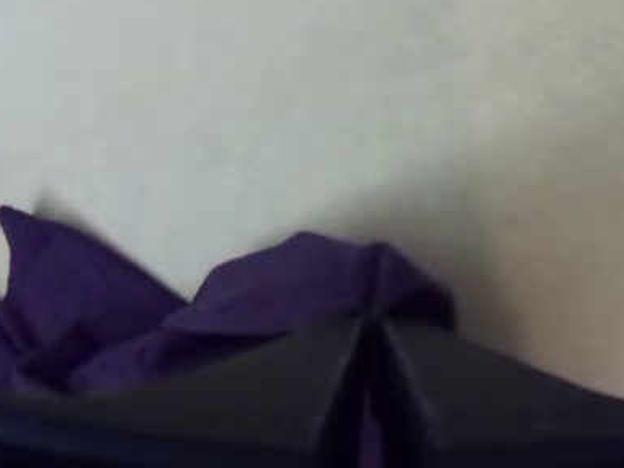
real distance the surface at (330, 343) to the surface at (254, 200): 0.126 metres
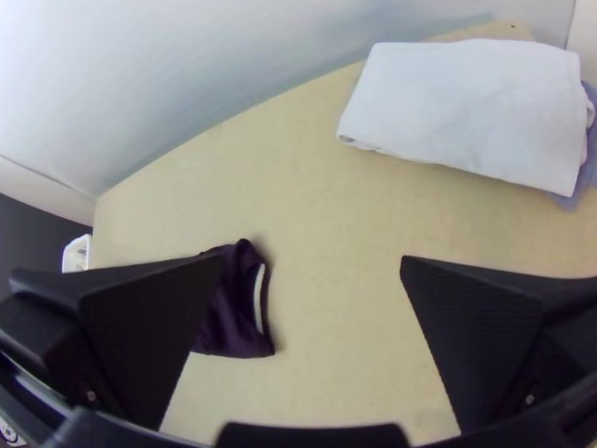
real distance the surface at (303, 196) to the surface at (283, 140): 0.108 metres
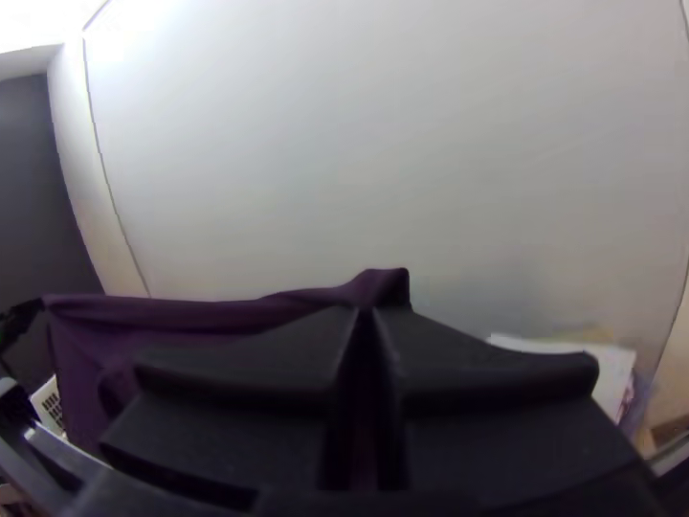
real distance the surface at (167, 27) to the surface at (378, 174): 0.664 metres
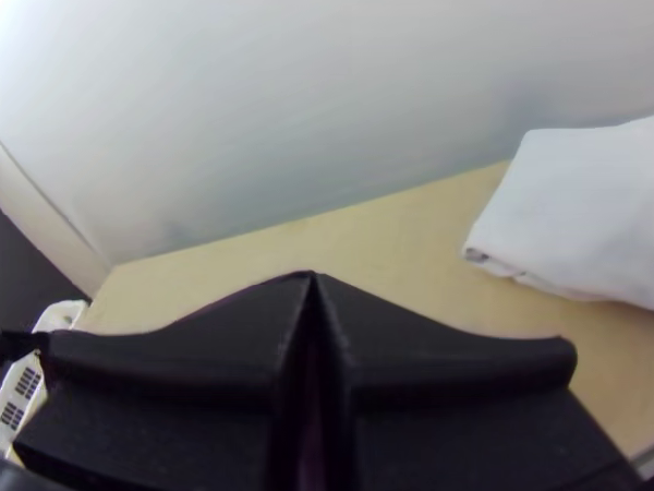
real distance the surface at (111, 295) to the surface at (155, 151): 0.345 metres
